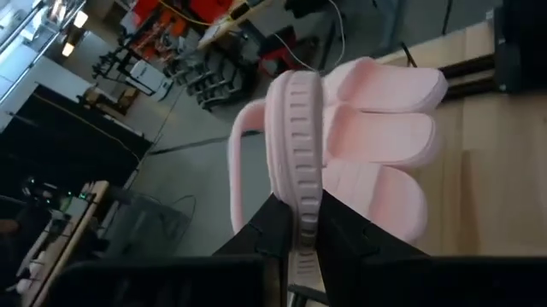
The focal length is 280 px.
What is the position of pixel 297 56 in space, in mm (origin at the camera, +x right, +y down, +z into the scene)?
(212, -939, 2605)

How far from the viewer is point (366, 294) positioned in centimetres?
5.6

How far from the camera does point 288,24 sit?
9.312 feet

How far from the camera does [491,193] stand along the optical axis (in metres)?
0.415

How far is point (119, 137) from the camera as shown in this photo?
13.802 ft

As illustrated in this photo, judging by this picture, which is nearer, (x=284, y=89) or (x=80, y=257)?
(x=284, y=89)

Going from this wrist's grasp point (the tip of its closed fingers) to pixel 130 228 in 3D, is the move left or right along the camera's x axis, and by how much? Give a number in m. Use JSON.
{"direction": "left", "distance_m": 1.233}

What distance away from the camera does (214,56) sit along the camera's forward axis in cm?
289.4

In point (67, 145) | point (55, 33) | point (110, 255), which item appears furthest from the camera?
point (55, 33)

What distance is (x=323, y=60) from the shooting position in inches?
96.20

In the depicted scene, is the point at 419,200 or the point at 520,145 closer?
the point at 419,200

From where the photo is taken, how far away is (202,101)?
3548 mm

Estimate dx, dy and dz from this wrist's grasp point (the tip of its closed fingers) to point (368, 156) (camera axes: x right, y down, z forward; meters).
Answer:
(0.118, -0.018, 0.268)

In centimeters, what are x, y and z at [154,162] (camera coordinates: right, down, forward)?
(-185.4, 9.9, 422.3)

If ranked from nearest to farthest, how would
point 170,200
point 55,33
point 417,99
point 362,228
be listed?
point 362,228 < point 417,99 < point 170,200 < point 55,33

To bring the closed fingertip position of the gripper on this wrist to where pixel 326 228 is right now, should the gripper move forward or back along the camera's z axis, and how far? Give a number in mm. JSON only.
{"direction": "back", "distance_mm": 29}

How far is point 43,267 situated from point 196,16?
2432 mm

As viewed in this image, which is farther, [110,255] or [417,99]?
[110,255]

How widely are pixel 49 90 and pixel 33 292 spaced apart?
2.961 metres

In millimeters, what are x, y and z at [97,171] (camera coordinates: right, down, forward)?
(-2514, 224, 3867)

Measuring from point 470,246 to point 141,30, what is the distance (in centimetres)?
309.4

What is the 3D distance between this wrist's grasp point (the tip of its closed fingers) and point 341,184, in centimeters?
25.8

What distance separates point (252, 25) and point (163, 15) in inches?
32.09

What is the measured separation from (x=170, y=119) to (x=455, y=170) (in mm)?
4743

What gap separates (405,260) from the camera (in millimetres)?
42

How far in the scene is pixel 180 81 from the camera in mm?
3287

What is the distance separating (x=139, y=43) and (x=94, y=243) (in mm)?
2027
